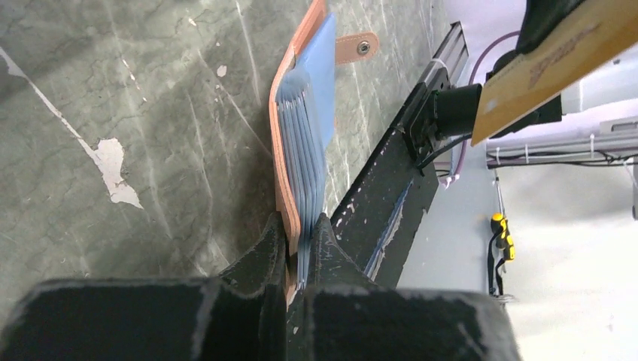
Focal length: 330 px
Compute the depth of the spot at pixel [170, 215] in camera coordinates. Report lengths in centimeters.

15.9cm.

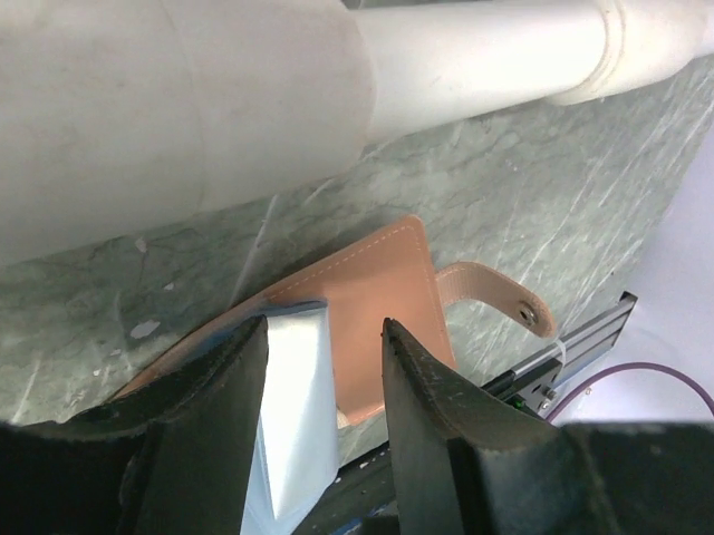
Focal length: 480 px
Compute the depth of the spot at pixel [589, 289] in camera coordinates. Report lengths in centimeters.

43.8cm.

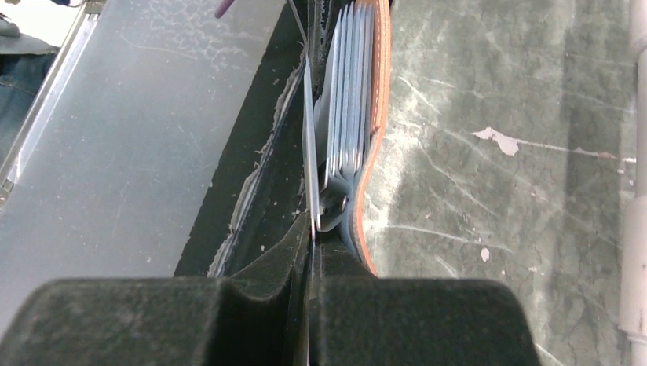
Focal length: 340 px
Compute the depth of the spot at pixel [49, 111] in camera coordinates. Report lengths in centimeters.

54.2cm.

